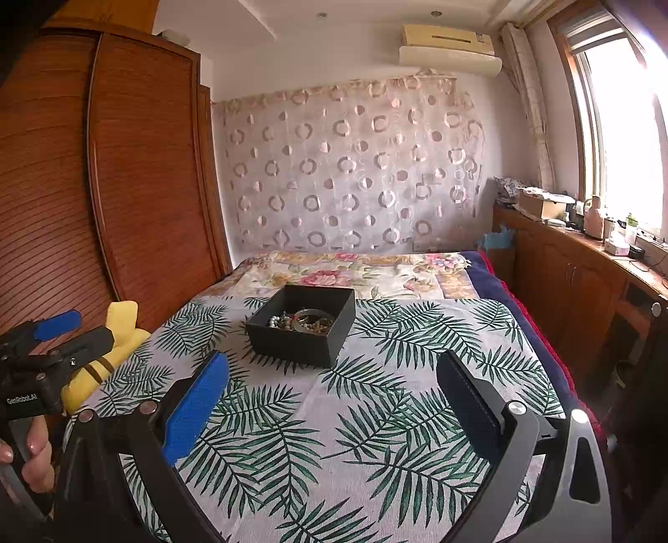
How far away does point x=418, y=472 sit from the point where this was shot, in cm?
About 17.9 centimetres.
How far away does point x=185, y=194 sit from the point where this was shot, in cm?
About 112.3 centimetres.
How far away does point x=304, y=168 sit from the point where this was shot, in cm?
About 202.1 centimetres.
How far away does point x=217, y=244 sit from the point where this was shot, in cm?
About 144.3 centimetres.
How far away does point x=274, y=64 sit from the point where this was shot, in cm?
About 165.7 centimetres.
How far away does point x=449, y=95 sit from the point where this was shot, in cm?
About 155.0 centimetres.
